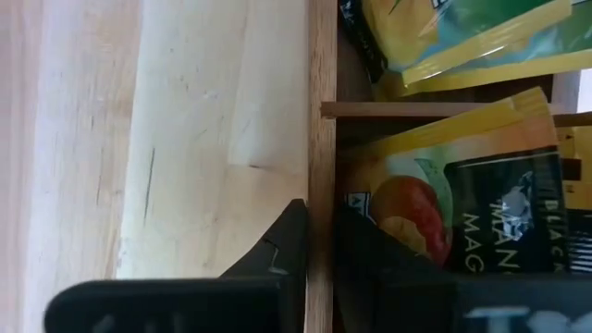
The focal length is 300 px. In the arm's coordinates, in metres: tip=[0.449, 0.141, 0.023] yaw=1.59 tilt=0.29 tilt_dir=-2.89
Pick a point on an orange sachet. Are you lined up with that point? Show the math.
Orange sachet: at (434, 193)
Spot straight below the gripper: (321, 201)
Offset right in the picture ≈ 0.026 m
Offset up in the picture ≈ 0.014 m
Picture right, in the arm's axes = (cos(yaw), sin(yaw)) = (cos(1.59), sin(1.59)) = (-0.019, 1.000)
Picture up, in the arm's axes = (-sin(yaw), cos(yaw)) = (-1.000, -0.019)
Move = offset right × picture right + offset up × picture up = 0.026 × (-0.019, 1.000) + 0.014 × (-1.000, -0.019) = (-0.014, 0.026) m
Goal = tip + move = (0.449, 0.141) + (-0.014, 0.026) = (0.435, 0.167) m
Length of the move = √((-0.014)² + 0.026²) = 0.030 m
Lined up (within 0.02 m)? 0.030 ≥ 0.02, so no
